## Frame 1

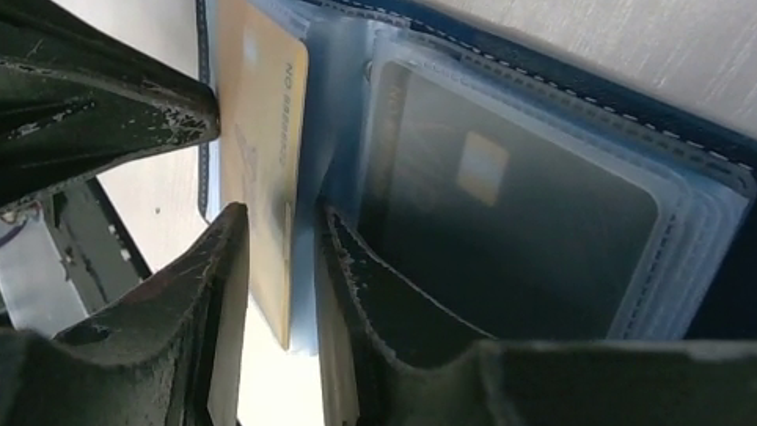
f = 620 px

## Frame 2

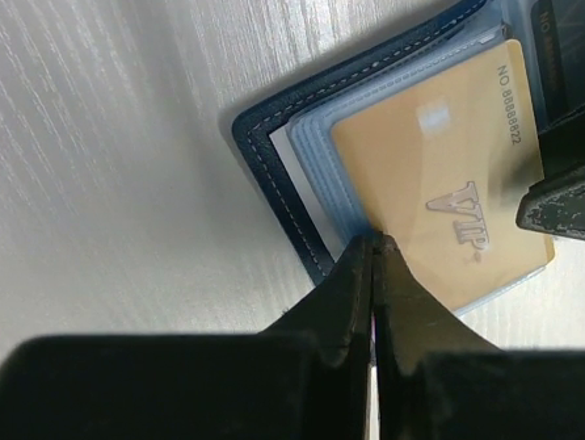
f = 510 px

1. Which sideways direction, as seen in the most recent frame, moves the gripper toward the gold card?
right
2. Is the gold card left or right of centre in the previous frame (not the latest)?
left
